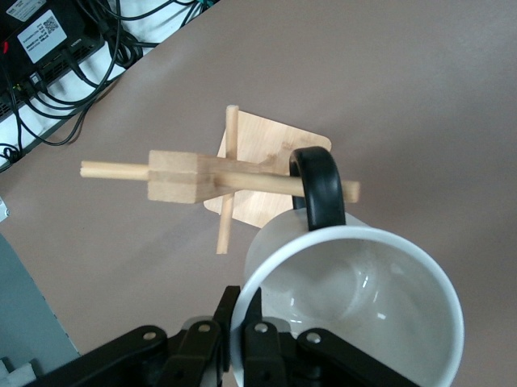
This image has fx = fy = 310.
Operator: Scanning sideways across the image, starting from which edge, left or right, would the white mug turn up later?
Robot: Left.
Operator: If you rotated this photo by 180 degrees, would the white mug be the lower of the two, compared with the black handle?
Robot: No.
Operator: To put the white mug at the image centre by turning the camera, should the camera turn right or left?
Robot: Right.
